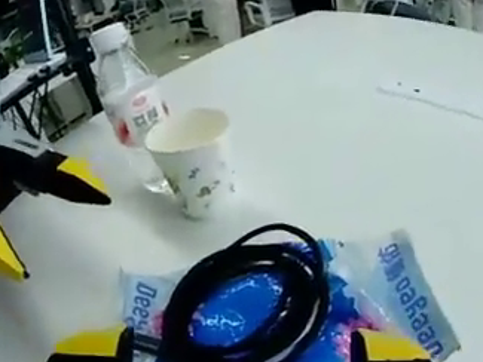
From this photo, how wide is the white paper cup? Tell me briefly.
For the white paper cup, the width is 2.2 in.
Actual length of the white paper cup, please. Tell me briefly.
Lengthwise, the white paper cup comes in at around 3.7 in.
